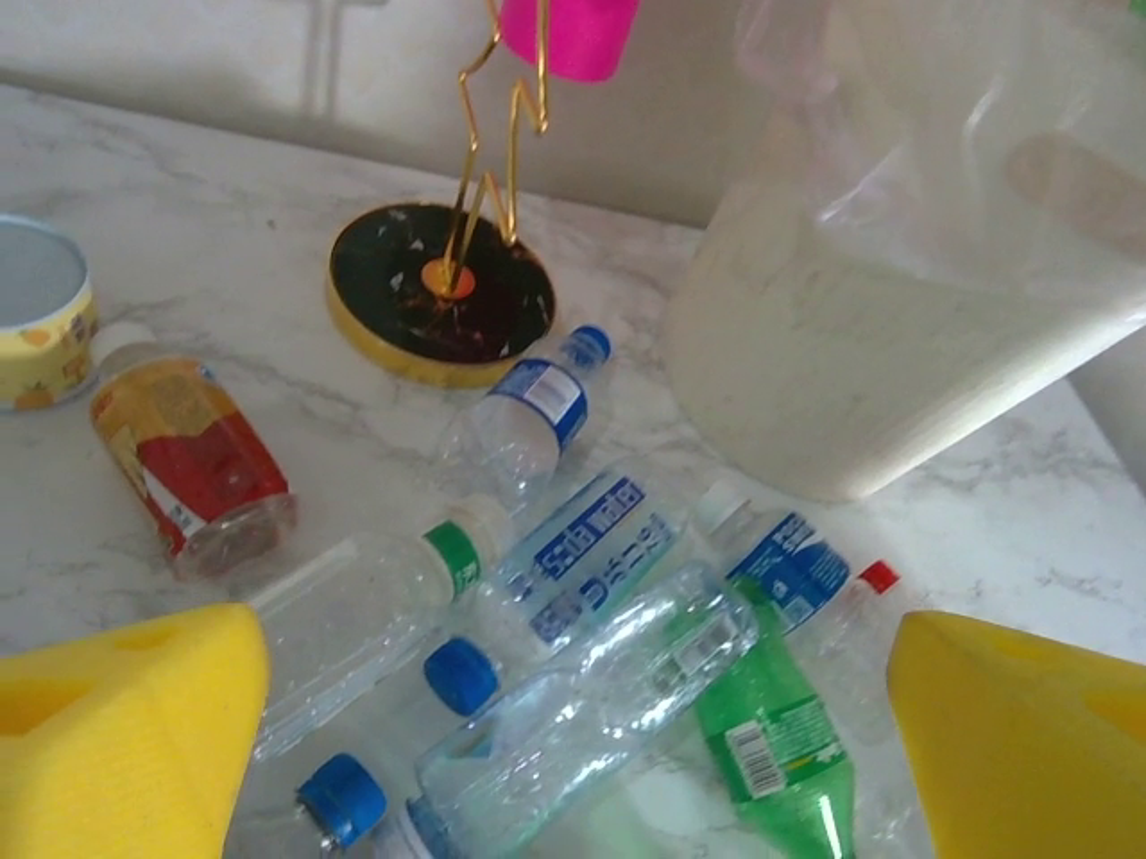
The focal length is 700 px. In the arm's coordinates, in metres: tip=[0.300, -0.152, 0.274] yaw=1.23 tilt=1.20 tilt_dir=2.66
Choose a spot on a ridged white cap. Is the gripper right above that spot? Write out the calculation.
Ridged white cap: pixel (120, 335)
Where the gripper would land: (356, 855)
Error right in the image ≈ -0.160 m
Error up in the image ≈ 0.204 m
Image right, in the arm's axes = (cos(yaw), sin(yaw)) = (cos(1.23), sin(1.23)) = (0.334, 0.942)
Image up, in the arm's axes = (-sin(yaw), cos(yaw)) = (-0.942, 0.334)
Move = error right × image right + error up × image up = -0.160 × (0.334, 0.942) + 0.204 × (-0.942, 0.334) = (-0.246, -0.083) m
Goal = tip + move = (0.300, -0.152) + (-0.246, -0.083) = (0.054, -0.235) m
Distance to move = √((-0.246)² + (-0.083)²) = 0.260 m
Lined up (within 0.02 m)? 0.260 ≥ 0.02, so no
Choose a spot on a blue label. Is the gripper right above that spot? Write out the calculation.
Blue label: pixel (794, 564)
Where the gripper would land: (356, 855)
Error right in the image ≈ 0.198 m
Error up in the image ≈ 0.141 m
Image right, in the arm's axes = (cos(yaw), sin(yaw)) = (cos(1.23), sin(1.23)) = (0.334, 0.942)
Image up, in the arm's axes = (-sin(yaw), cos(yaw)) = (-0.942, 0.334)
Move = error right × image right + error up × image up = 0.198 × (0.334, 0.942) + 0.141 × (-0.942, 0.334) = (-0.067, 0.234) m
Goal = tip + move = (0.300, -0.152) + (-0.067, 0.234) = (0.233, 0.082) m
Distance to move = √((-0.067)² + 0.234²) = 0.243 m
Lined up (within 0.02 m)? 0.243 ≥ 0.02, so no
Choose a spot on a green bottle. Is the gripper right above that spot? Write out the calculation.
Green bottle: pixel (770, 734)
Where the gripper would land: (356, 855)
Error right in the image ≈ 0.172 m
Error up in the image ≈ 0.053 m
Image right, in the arm's axes = (cos(yaw), sin(yaw)) = (cos(1.23), sin(1.23)) = (0.334, 0.942)
Image up, in the arm's axes = (-sin(yaw), cos(yaw)) = (-0.942, 0.334)
Move = error right × image right + error up × image up = 0.172 × (0.334, 0.942) + 0.053 × (-0.942, 0.334) = (0.008, 0.180) m
Goal = tip + move = (0.300, -0.152) + (0.008, 0.180) = (0.308, 0.028) m
Distance to move = √(0.008² + 0.180²) = 0.180 m
Lined up (within 0.02 m)? 0.180 ≥ 0.02, so no
